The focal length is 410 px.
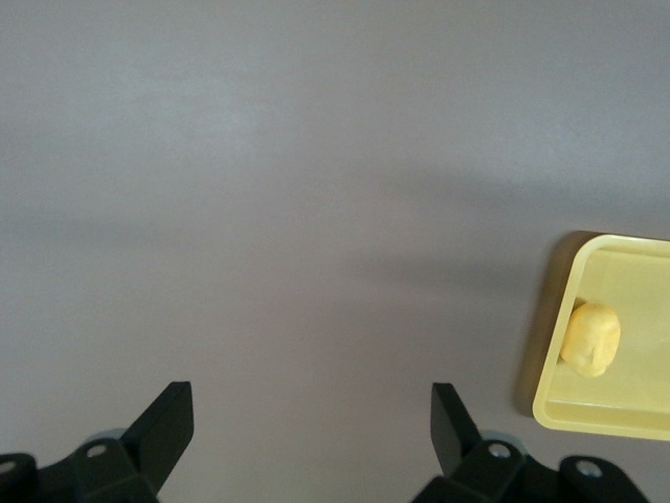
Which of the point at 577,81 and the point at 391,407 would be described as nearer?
the point at 577,81

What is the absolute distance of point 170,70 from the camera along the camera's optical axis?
0.431m

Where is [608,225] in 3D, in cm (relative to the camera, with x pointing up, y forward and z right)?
(3.5, 46.8, 31.5)

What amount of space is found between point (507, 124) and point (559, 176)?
0.283 feet

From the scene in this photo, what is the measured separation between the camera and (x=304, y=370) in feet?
1.715

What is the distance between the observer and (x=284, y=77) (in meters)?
0.431

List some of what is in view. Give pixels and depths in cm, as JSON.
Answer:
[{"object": "potato", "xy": [590, 336], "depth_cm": 45.7}]

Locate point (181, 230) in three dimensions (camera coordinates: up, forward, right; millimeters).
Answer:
(31, 477, -184)

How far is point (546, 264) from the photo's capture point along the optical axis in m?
0.483

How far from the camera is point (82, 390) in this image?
53.6 cm

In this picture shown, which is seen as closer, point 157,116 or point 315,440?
point 157,116

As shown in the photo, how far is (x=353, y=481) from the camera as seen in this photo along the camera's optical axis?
56.6 centimetres

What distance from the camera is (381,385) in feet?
1.728

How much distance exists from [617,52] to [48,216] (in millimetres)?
657

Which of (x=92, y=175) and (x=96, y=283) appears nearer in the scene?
(x=92, y=175)

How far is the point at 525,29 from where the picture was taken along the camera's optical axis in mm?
414

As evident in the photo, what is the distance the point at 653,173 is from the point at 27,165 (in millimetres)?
711

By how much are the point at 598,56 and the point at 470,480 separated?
485 mm
